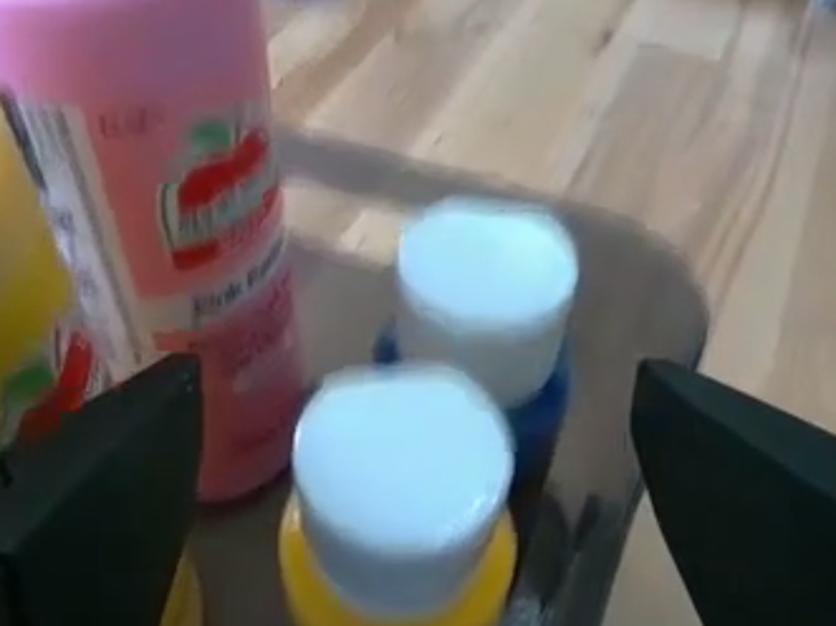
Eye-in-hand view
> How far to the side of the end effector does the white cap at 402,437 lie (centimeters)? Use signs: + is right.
-0.3
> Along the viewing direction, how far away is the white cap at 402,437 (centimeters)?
10.2
